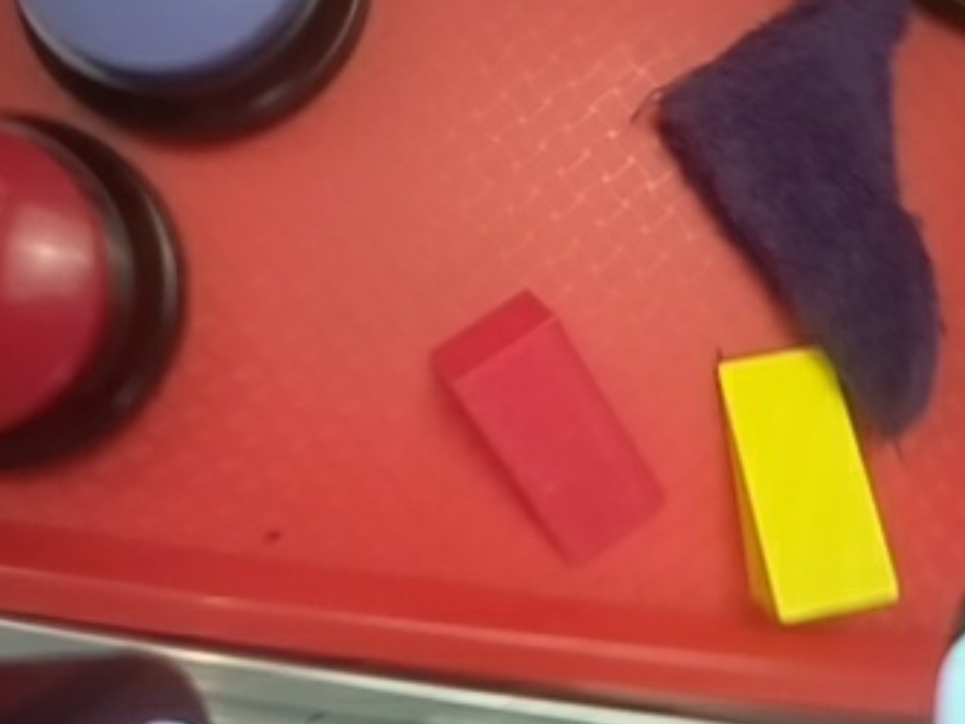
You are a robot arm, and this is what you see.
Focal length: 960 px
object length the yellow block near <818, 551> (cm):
6.6
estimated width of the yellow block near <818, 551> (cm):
3.2
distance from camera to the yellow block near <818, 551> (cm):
23.4
